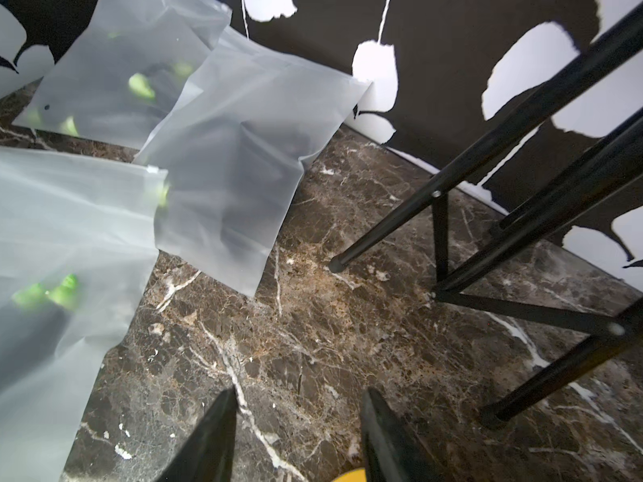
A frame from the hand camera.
How far would I have to move to get from the surface at column 350, row 407 to the surface at column 422, row 206 in a straight line, in meters?
Answer: 0.19 m
how far away is the surface at column 369, row 85 from the camera in this shot
Report lengths in meters.
Answer: 0.39 m
Please determine how far apart the surface at column 34, row 439 and the surface at column 288, row 450 are. Report lengths in meters.
Answer: 0.23 m
What depth does the camera see the surface at column 370, row 161 at, in meters?
Answer: 0.41 m
When you look at this photo, can you tell me which of the two, the surface at column 350, row 407 or the surface at column 422, row 206, is positioned farther away from the camera that took it?
Answer: the surface at column 350, row 407
Q: distance between the surface at column 370, row 161 and the surface at column 369, row 85, in meters?
Answer: 0.10 m
What depth would a depth sensor at the camera report for the surface at column 34, row 439, in meters?
Answer: 0.21 m
